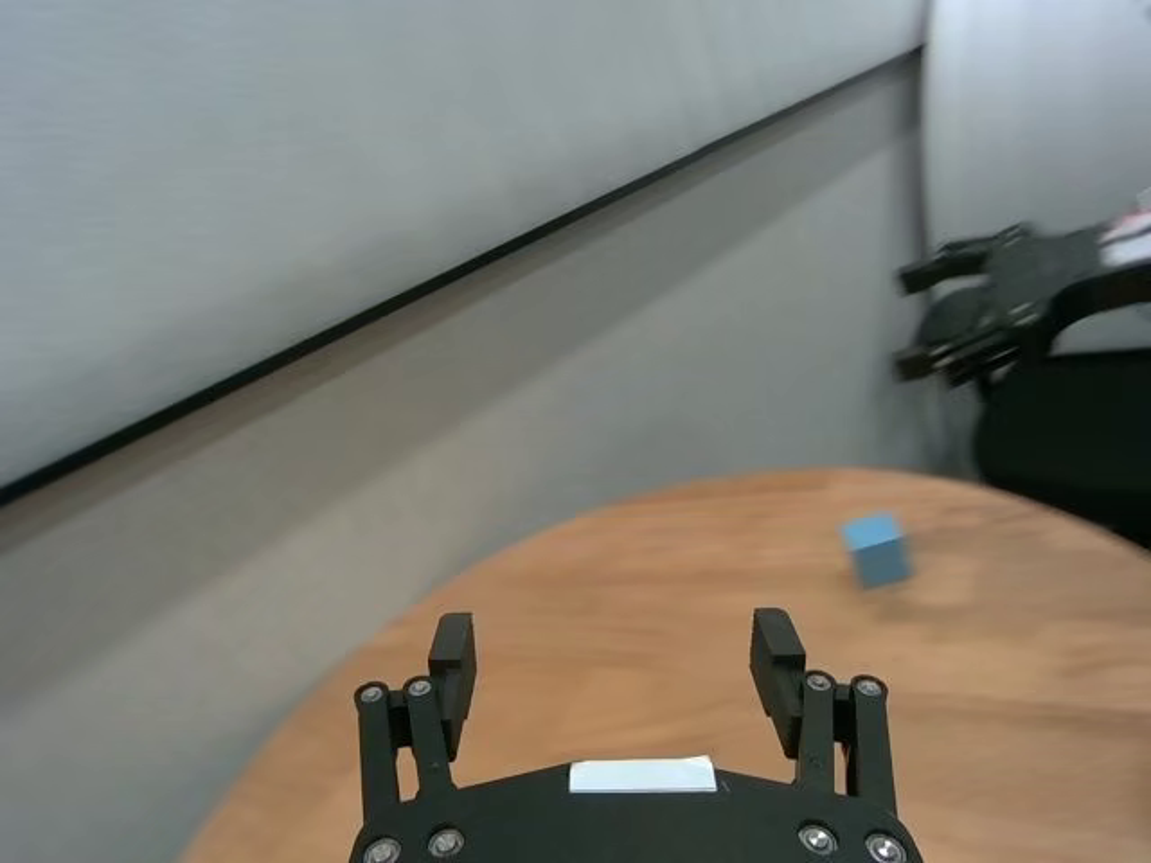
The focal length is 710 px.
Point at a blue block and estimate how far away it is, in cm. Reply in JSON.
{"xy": [876, 551], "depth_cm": 41.5}
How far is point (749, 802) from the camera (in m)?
0.100
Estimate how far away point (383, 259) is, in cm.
59.0
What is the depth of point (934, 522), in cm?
45.6
